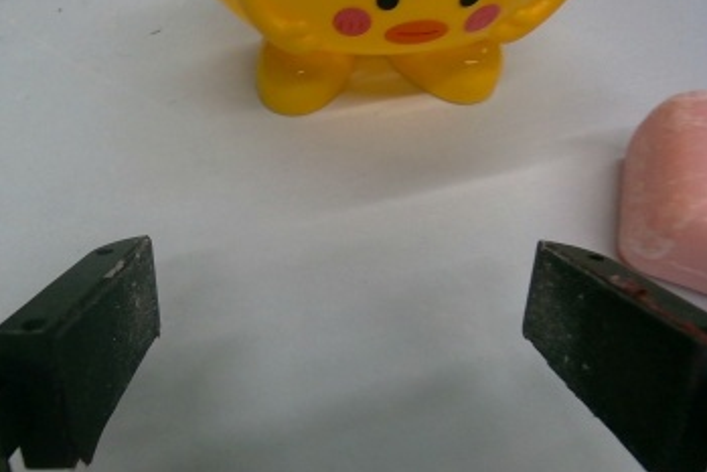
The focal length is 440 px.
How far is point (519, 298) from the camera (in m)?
0.12
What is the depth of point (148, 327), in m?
0.09
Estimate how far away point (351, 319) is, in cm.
11.9
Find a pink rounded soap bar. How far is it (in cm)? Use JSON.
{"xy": [679, 195], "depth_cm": 10.8}
